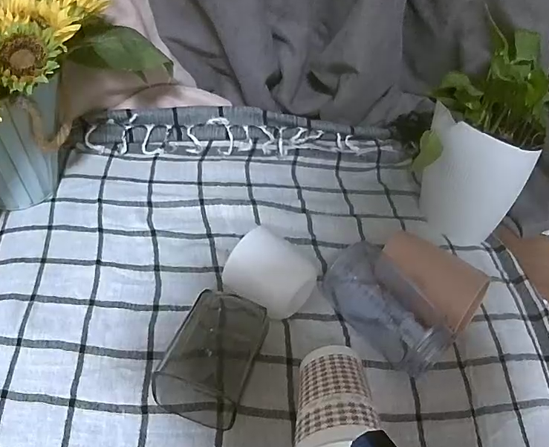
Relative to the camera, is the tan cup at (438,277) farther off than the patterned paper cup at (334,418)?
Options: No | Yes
Yes
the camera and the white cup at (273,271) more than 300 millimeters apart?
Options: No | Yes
Yes
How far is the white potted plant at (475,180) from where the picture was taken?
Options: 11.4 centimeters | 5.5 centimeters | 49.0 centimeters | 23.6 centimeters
49.0 centimeters
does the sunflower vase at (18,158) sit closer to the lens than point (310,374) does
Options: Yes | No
No
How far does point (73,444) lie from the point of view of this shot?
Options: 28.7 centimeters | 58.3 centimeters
28.7 centimeters
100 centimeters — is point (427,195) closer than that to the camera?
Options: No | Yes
Yes
